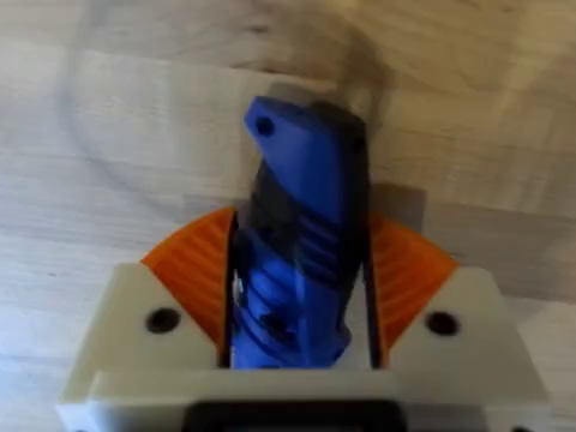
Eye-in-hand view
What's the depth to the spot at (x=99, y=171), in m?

0.201 meters

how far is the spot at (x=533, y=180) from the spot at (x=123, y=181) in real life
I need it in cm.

18.4 centimeters

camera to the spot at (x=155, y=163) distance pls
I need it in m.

0.198 meters

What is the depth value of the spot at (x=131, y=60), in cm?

17.7 centimeters

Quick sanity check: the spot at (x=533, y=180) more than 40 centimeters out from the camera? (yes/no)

No

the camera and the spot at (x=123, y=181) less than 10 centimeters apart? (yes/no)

No

